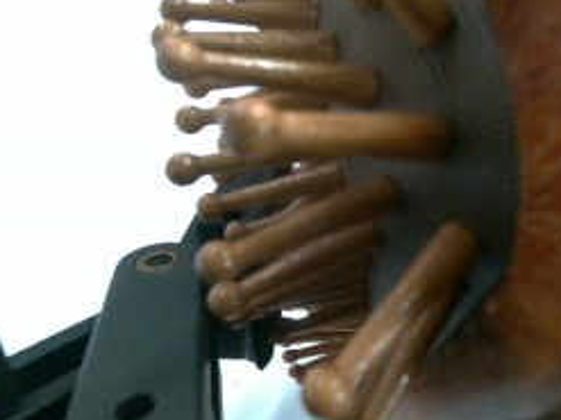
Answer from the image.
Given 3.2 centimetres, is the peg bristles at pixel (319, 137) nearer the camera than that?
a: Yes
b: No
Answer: b
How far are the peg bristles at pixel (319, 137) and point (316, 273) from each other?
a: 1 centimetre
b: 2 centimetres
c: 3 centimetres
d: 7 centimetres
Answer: c
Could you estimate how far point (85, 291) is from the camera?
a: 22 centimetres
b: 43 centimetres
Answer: a
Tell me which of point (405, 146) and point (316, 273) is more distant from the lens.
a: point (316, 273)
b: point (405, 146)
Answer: a
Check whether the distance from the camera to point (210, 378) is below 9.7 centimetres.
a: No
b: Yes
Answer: b
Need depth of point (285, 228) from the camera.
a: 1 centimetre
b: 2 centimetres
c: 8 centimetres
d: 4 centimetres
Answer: c
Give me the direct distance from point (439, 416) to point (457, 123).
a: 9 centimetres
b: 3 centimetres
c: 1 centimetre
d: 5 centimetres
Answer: d
